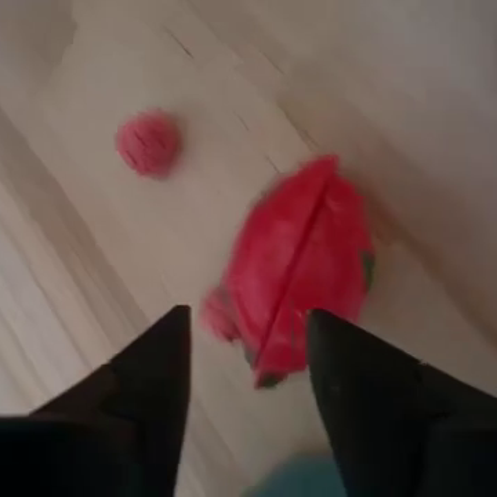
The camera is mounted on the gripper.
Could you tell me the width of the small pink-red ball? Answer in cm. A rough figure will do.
3 cm
